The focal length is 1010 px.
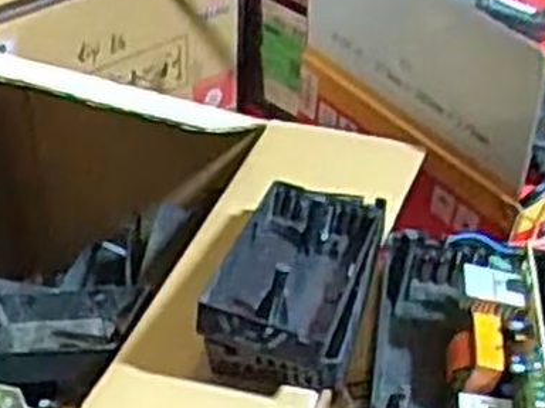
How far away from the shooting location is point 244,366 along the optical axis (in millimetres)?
641

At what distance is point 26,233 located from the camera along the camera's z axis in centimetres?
101.9

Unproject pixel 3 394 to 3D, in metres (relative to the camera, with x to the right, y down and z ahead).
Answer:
(-0.188, 0.133, 0.688)

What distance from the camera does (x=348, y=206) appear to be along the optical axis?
0.738 meters

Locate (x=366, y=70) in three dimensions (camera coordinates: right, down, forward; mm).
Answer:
(84, -119, 919)

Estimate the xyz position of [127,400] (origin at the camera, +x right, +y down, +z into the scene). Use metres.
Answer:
(-0.095, 0.128, 0.644)

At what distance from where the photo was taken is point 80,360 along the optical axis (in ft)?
2.365

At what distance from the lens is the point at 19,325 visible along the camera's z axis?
0.818 meters

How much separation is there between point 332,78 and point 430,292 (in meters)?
0.303

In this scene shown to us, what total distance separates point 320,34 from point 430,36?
0.110 m

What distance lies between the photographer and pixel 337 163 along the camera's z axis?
2.829 ft

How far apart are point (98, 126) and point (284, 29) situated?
33.2cm

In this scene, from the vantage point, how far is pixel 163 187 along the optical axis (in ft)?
3.165

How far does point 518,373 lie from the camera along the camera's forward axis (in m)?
0.595

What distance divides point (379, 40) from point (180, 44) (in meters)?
0.282

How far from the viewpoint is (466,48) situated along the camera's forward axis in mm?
915
